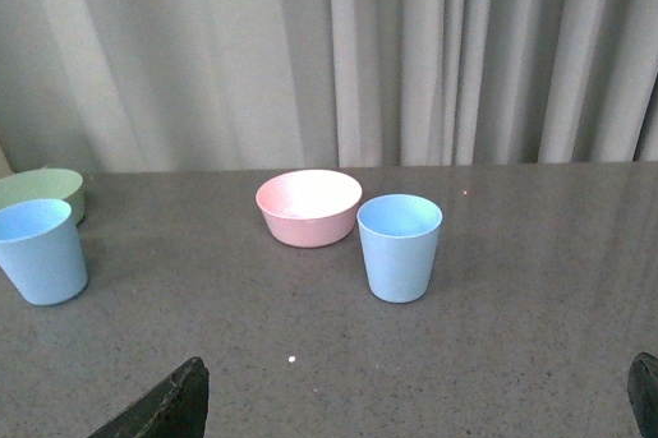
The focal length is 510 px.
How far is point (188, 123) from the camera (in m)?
0.73
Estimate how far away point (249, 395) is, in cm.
39.1
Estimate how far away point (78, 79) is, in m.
0.66
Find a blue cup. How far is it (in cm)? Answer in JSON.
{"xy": [397, 224], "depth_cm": 50.1}
